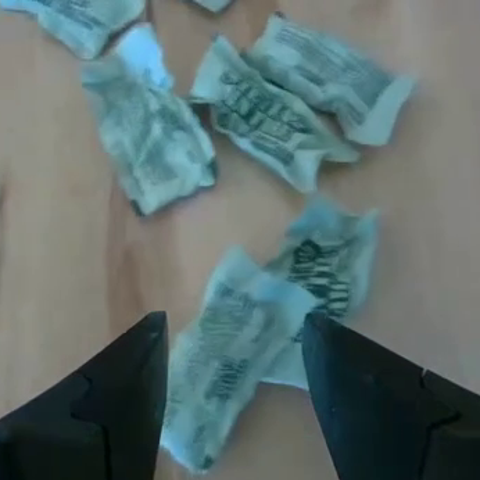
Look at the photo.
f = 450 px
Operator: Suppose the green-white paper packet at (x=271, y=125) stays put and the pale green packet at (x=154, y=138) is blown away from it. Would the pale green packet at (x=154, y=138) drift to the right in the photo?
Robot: no
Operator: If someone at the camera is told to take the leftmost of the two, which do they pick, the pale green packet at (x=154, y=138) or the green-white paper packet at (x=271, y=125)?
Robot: the pale green packet
